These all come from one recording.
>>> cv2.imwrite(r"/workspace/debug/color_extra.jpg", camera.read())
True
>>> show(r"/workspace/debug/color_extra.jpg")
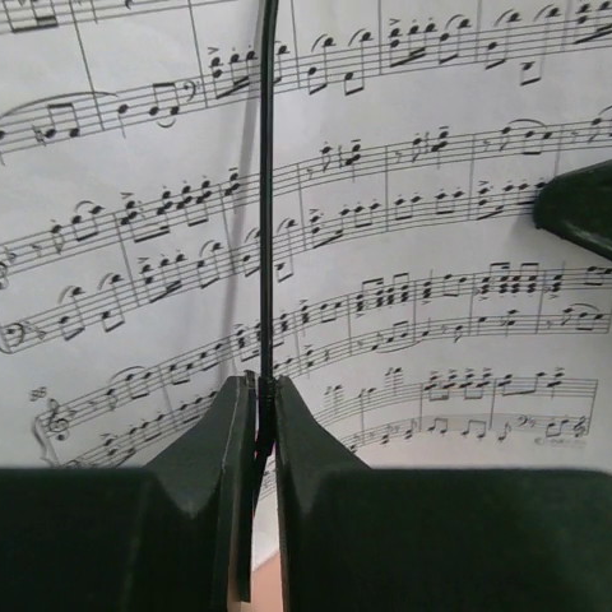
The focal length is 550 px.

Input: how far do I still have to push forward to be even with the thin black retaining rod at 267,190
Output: 3.0 cm forward.
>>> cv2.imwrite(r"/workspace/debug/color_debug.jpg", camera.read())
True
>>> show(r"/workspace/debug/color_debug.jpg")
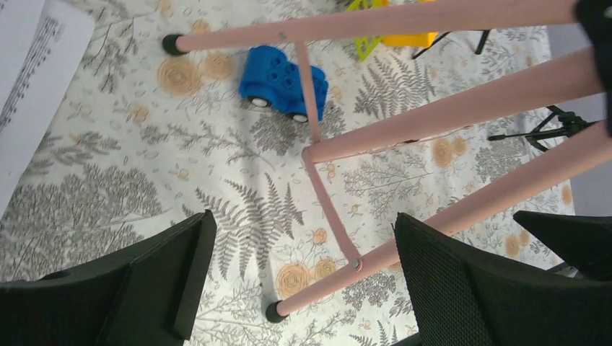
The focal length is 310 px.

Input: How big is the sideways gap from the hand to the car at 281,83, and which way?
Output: Something like 2.3 cm to the left.
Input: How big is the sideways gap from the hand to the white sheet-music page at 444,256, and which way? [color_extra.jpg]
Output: About 5.5 cm to the right, I think.
